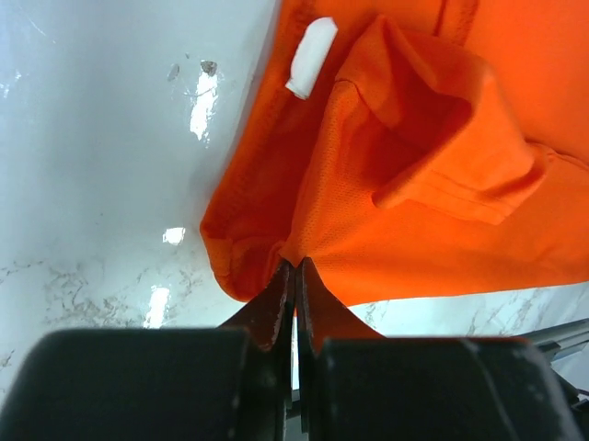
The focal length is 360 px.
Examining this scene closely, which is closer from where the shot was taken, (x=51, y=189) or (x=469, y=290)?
(x=51, y=189)

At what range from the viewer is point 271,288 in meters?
0.107

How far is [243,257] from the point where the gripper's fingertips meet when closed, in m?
0.024

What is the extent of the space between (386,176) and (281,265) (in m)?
0.076

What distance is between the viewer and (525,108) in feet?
0.698

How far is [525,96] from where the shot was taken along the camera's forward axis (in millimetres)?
208

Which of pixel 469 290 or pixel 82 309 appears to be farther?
pixel 469 290

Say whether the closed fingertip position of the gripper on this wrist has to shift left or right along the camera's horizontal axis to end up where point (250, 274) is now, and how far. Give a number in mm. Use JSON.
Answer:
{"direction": "left", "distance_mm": 20}

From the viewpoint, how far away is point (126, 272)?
140 mm

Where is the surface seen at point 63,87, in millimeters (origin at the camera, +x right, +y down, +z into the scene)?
(-68, -38, 102)

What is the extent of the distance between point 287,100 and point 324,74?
18mm

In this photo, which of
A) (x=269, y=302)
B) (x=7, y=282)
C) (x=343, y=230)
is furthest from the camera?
(x=343, y=230)

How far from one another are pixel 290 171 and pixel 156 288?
7.5cm

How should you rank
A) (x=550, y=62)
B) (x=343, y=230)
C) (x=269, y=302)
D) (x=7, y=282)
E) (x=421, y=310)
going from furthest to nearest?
(x=421, y=310)
(x=550, y=62)
(x=343, y=230)
(x=7, y=282)
(x=269, y=302)

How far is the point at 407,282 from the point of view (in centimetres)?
23.4

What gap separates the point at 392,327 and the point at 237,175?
0.613ft

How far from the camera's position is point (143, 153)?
0.121 metres

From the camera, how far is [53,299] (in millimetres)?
131

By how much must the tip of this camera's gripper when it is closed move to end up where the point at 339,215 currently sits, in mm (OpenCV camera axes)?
(20, -22, 23)

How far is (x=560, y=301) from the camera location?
462 millimetres

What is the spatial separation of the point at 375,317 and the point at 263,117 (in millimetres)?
170

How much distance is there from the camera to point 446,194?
0.200 metres

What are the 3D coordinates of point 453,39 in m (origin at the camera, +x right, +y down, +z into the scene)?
(0.070, -0.083, 0.162)

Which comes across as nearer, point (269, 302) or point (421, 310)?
point (269, 302)

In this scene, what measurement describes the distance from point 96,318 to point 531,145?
0.842ft

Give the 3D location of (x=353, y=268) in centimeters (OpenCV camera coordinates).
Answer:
(3.0, 2.6, 19.9)

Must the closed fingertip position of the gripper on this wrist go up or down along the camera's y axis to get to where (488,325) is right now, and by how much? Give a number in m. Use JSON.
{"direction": "down", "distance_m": 0.090}
